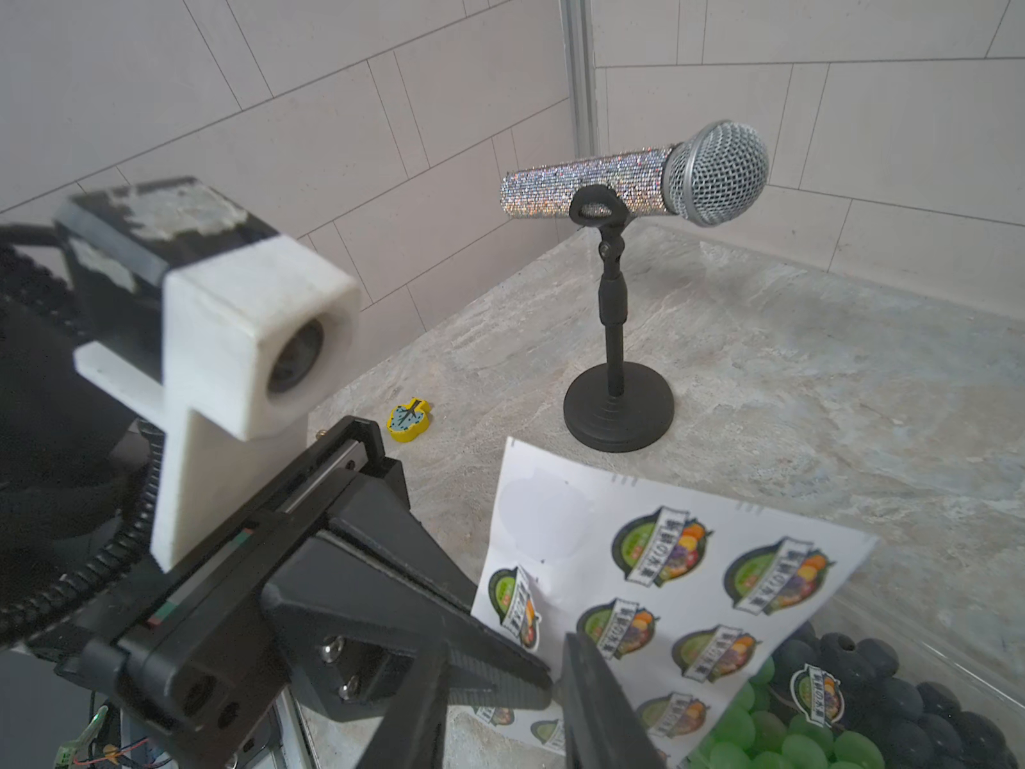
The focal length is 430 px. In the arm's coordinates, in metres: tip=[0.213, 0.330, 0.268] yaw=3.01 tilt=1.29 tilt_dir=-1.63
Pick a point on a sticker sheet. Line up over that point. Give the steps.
Sticker sheet: pixel (572, 520)
Spot straight below the gripper: (530, 695)
Error right in the image ≈ 0.018 m
Error up in the image ≈ 0.021 m
Image right, in the arm's axes = (cos(yaw), sin(yaw)) = (cos(3.01), sin(3.01)) = (-0.991, 0.131)
Image up, in the arm's axes = (-sin(yaw), cos(yaw)) = (-0.131, -0.991)
Move = error right × image right + error up × image up = 0.018 × (-0.991, 0.131) + 0.021 × (-0.131, -0.991) = (-0.021, -0.018) m
New position = tip + move = (0.213, 0.330) + (-0.021, -0.018) = (0.192, 0.312) m
Length of the move = √((-0.021)² + (-0.018)²) = 0.028 m
Lined up before moving (within 0.02 m)? 0.028 ≥ 0.02, so no
